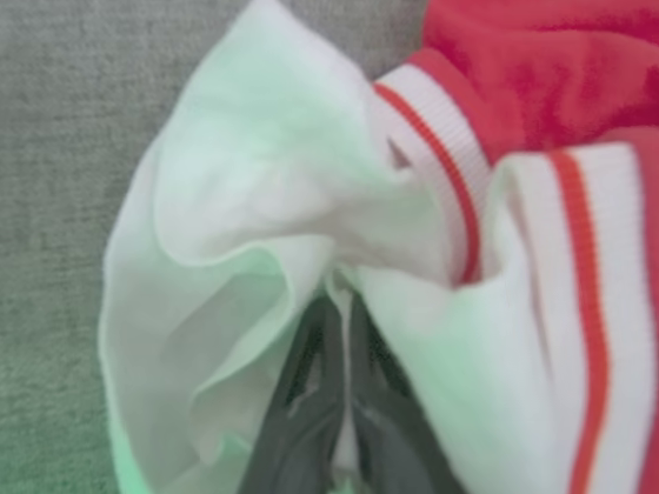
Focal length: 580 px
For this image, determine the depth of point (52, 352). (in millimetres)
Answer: About 104 millimetres
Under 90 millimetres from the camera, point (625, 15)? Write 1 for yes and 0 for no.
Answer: 0
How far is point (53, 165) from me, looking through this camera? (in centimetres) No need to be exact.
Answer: About 11 centimetres
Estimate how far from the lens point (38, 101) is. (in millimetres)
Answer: About 116 millimetres
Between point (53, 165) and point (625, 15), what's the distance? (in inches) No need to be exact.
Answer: About 6 inches
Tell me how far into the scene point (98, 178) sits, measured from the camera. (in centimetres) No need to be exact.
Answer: About 11 centimetres
